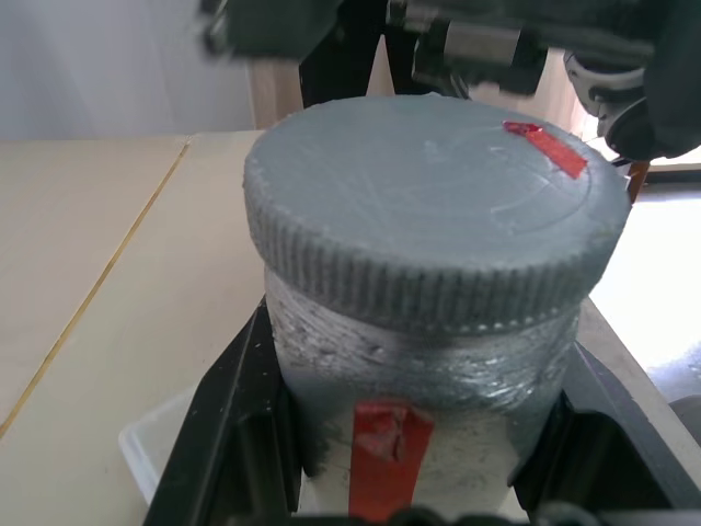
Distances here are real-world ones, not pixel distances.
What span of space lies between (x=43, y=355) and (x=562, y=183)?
347 millimetres

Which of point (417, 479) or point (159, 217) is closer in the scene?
point (417, 479)

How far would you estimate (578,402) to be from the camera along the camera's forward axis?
0.062 meters

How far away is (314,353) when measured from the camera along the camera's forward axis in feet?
0.183

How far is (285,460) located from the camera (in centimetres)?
6.4

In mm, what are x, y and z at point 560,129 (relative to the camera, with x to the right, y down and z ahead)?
(31, -20, 65)

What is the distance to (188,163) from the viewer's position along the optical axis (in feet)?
1.777

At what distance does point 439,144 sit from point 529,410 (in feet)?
0.127

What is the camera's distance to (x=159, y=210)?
1.474 feet

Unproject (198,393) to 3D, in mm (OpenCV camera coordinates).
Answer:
(-22, 19, 63)

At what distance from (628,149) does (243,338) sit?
0.319m

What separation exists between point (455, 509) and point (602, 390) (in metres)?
0.029

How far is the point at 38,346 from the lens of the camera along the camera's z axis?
0.301 m

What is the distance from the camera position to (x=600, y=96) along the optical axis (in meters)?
0.282

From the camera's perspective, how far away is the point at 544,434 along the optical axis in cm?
6.4

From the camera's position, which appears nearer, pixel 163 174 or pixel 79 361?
pixel 79 361
